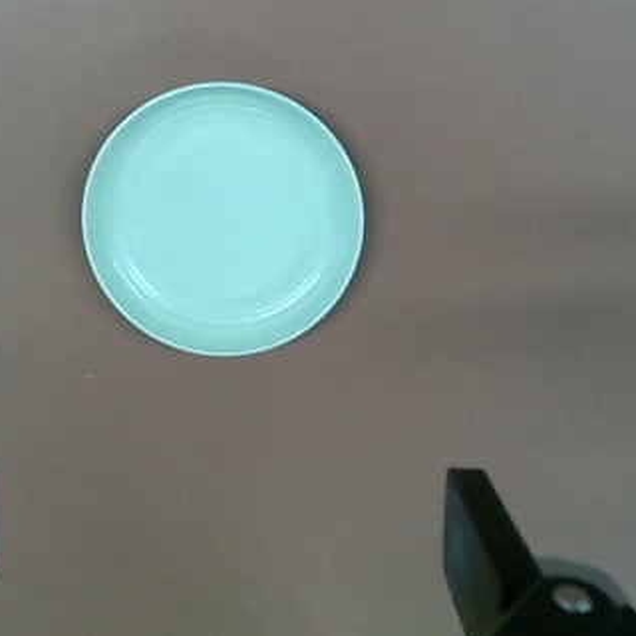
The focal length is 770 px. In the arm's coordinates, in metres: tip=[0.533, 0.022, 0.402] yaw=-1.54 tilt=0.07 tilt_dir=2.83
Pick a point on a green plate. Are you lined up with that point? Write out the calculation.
Green plate: pixel (221, 201)
Spot straight below the gripper: (268, 189)
Offset right in the picture ≈ -0.034 m
Offset up in the picture ≈ -0.008 m
Picture right, in the arm's axes = (cos(yaw), sin(yaw)) = (cos(-1.54), sin(-1.54)) = (0.031, -1.000)
Picture up, in the arm's axes = (-sin(yaw), cos(yaw)) = (1.000, 0.031)
Move = offset right × picture right + offset up × picture up = -0.034 × (0.031, -1.000) + (-0.008) × (1.000, 0.031) = (-0.009, 0.034) m
Goal = tip + move = (0.533, 0.022) + (-0.009, 0.034) = (0.524, 0.056) m
Length of the move = √((-0.009)² + 0.034²) = 0.035 m
Lined up (within 0.02 m)? 0.035 ≥ 0.02, so no
